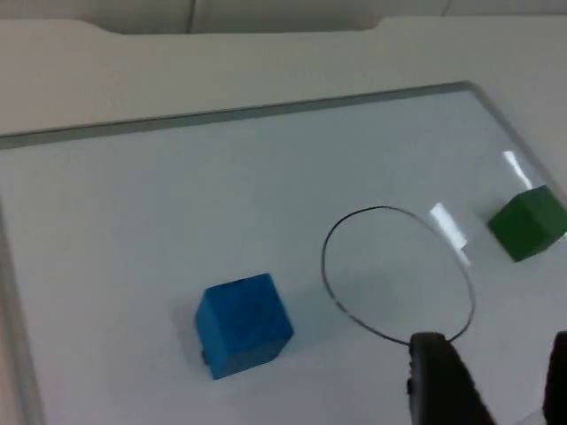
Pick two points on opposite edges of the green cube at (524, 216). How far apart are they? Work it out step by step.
Real size ≈ 5.5 cm
Endpoints: (511, 200), (549, 246)
Apparent size = √((549 - 511)² + (246 - 200)²) = 60 px
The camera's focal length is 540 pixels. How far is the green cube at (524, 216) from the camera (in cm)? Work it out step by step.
Depth = focal length · real size / apparent size = 540 · 5.5 / 60 = 49.5 cm
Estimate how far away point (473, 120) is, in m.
0.671
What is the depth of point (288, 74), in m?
0.622
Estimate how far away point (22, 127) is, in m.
0.469
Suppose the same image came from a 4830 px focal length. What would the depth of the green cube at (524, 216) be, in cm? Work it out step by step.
Depth = focal length · real size / apparent size = 4830 · 5.5 / 60 = 442.8 cm
